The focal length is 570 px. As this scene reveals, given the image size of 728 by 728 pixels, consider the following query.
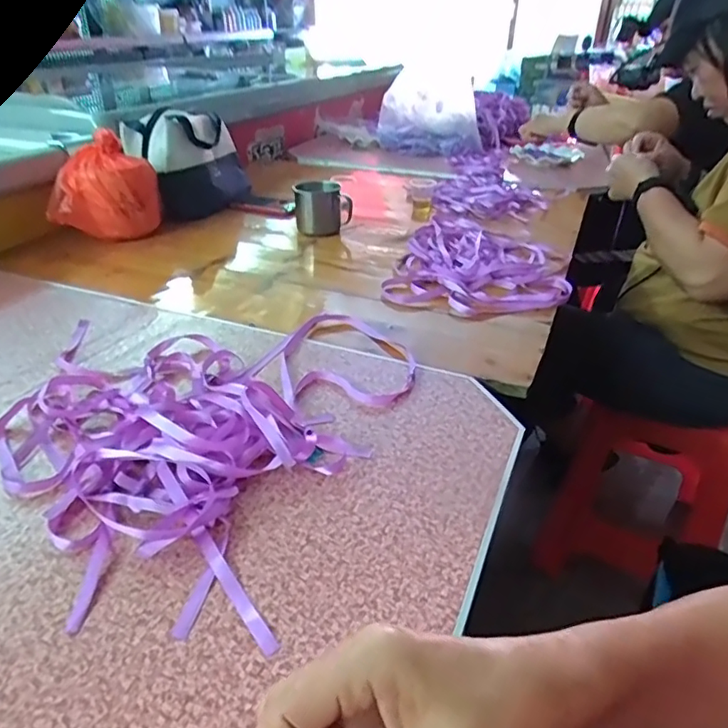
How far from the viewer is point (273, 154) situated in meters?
1.546

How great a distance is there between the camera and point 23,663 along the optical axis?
0.338 metres

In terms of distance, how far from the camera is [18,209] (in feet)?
3.057

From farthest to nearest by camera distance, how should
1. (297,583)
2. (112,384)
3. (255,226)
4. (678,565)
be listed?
(255,226)
(678,565)
(112,384)
(297,583)

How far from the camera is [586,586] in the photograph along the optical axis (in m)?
1.214

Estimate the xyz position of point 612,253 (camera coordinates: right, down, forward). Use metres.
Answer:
(0.632, -0.279, 1.443)

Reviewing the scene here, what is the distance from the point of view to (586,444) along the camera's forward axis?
1.186 meters

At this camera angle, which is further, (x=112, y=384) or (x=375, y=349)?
(x=375, y=349)

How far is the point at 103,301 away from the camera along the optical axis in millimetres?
744

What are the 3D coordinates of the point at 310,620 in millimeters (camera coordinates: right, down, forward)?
(-34, 165, 365)

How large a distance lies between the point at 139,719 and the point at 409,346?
44.3 centimetres

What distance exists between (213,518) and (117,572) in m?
0.072

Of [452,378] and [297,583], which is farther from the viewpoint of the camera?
[452,378]

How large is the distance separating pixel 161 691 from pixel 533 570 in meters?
1.070

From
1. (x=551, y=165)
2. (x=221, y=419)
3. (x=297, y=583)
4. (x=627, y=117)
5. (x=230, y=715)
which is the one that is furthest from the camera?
(x=551, y=165)

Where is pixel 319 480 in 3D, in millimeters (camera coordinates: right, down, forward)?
(-37, 97, 473)

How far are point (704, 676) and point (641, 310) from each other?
0.793 metres

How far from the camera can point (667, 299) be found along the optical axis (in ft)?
2.955

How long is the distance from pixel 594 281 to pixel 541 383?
62.7 cm

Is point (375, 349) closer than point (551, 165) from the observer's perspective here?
Yes

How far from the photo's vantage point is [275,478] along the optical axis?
18.68 inches

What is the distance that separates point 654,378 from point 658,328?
0.091 meters

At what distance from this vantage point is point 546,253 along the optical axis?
0.906 metres
